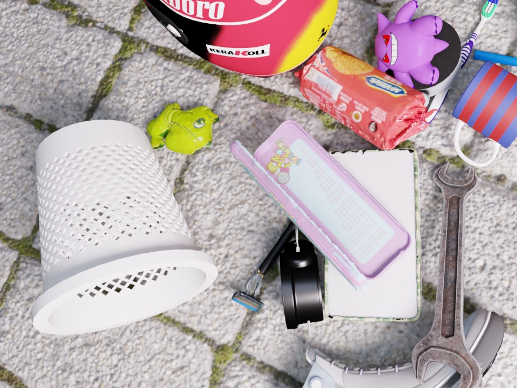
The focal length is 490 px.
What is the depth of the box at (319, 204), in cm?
54.2
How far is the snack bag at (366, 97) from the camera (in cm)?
59.0
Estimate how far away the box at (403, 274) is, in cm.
59.5
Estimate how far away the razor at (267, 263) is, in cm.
62.4
